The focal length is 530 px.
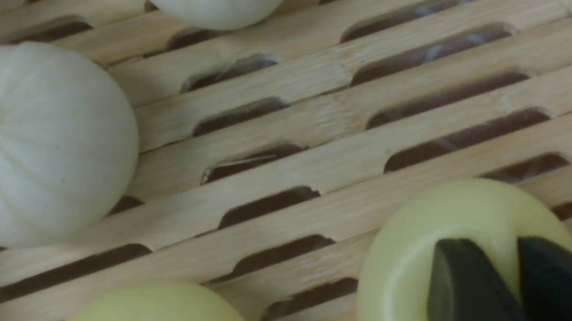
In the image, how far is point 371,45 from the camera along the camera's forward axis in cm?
15.5

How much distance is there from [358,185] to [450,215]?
4.0cm

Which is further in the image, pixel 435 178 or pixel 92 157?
pixel 435 178

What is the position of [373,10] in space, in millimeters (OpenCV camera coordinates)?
(26, -44, 157)

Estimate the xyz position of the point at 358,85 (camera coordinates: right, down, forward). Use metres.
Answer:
(0.021, -0.022, 0.153)

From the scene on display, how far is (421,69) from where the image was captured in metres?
0.15

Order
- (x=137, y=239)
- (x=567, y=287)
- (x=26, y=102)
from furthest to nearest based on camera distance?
(x=137, y=239) → (x=26, y=102) → (x=567, y=287)

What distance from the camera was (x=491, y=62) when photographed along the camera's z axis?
15.3 centimetres

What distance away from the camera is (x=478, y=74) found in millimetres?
152

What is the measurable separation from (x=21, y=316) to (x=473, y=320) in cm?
11.2

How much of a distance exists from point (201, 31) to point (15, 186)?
0.230 feet

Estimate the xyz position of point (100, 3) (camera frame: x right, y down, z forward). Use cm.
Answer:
(-5.6, -4.8, 16.1)

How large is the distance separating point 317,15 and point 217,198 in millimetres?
62

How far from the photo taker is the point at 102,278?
13.8 cm

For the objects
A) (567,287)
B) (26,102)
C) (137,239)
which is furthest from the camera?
(137,239)

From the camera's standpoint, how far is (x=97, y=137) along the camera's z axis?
4.88 inches

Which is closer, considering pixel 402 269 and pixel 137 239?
pixel 402 269

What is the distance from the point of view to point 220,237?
13.9 centimetres

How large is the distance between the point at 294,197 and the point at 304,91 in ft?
0.10

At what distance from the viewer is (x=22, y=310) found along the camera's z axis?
13.6 centimetres

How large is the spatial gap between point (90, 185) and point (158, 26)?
5.9cm

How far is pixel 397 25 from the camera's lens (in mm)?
157

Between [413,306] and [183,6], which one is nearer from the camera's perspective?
[413,306]
